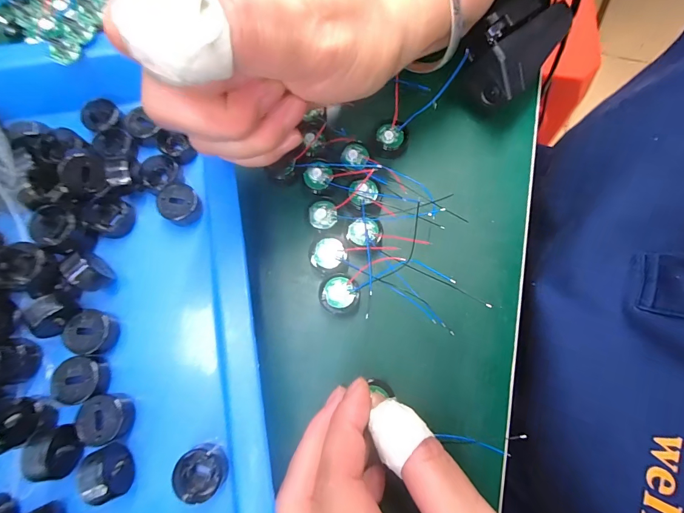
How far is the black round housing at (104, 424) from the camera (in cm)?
15.9
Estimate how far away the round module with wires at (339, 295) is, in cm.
17.8
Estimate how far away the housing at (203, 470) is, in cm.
15.5
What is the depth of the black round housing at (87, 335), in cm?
16.9
